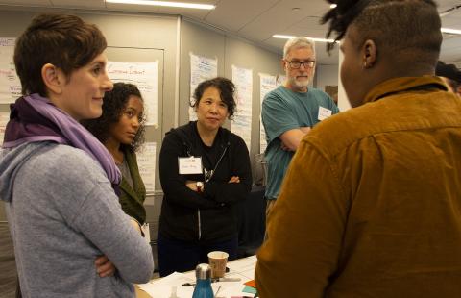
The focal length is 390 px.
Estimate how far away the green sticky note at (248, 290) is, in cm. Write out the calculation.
Endpoints: (242, 289), (256, 291)
Physical size ≈ 5.7 cm
Size in the image = √((256 − 242)² + (291 − 289)²) = 14 px
Depth = focal length × physical size ÷ size in the image = 390 × 5.7 ÷ 14 = 158.8 cm
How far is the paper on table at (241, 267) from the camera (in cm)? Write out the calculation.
Endpoints: (227, 264), (256, 264)
Physical size ≈ 13.7 cm
Size in the image = 256 − 227 = 29 px
Depth = focal length × physical size ÷ size in the image = 390 × 13.7 ÷ 29 = 184.2 cm
